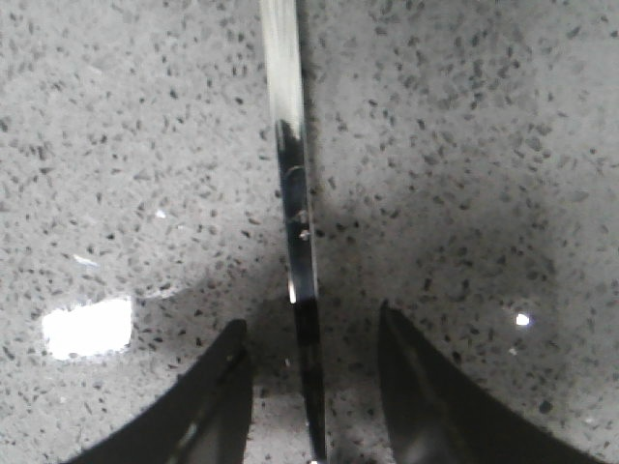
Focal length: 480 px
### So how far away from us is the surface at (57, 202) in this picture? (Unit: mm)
123 millimetres.

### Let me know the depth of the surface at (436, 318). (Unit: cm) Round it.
12 centimetres.

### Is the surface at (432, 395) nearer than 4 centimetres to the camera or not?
No.

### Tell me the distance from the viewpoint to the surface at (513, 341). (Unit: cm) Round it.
13 centimetres.

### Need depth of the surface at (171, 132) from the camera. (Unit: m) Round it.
0.12 metres.

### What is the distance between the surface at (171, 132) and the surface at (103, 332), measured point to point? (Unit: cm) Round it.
6 centimetres.

